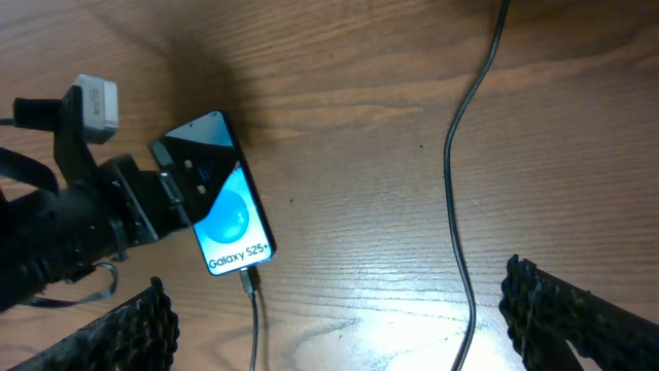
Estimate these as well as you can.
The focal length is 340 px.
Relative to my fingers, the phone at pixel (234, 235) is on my left.
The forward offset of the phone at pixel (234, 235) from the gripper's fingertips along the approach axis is 21.2 cm.
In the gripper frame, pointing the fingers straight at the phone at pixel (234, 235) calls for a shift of 9.4 cm to the left and 11.6 cm down.
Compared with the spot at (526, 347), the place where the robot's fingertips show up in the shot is higher.
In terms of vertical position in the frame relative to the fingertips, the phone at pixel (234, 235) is further up.
